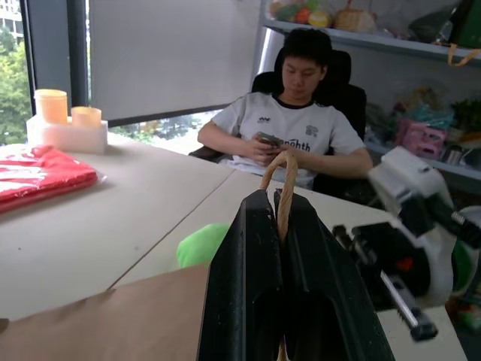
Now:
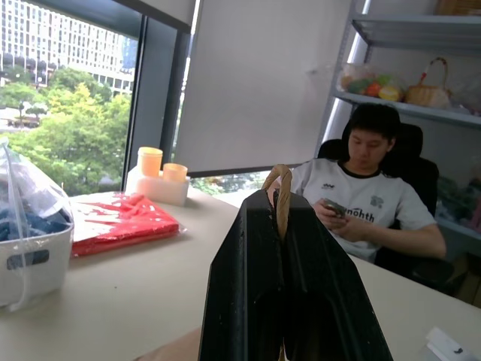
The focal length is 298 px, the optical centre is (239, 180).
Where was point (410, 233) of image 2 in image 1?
[343, 158]
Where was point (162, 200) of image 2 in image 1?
[75, 149]
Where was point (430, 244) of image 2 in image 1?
[360, 166]
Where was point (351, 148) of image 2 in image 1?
[285, 78]
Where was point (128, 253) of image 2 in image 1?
[35, 211]
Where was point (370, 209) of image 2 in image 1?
[306, 139]
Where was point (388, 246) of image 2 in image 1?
[323, 172]
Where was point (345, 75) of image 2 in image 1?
[273, 1]
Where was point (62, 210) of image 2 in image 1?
out of view
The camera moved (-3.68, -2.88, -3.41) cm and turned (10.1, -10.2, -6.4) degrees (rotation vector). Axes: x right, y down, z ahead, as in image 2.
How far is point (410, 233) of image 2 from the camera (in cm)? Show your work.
Same point in image 1: (343, 158)
Lens distortion: small
Without the rotation = (343, 158) rotated by (-10.1, 10.2, 6.4) degrees = (407, 227)
Disparity in y = 227 - 233 = -6 px, too small to triangulate
Depth by eye: about 95.4 cm
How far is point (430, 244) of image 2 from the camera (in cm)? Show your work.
Same point in image 1: (360, 166)
Lens distortion: small
Without the rotation = (360, 166) rotated by (-10.1, 10.2, 6.4) degrees = (427, 238)
Disparity in y = 238 - 244 = -6 px, too small to triangulate
Depth by eye: about 92.9 cm
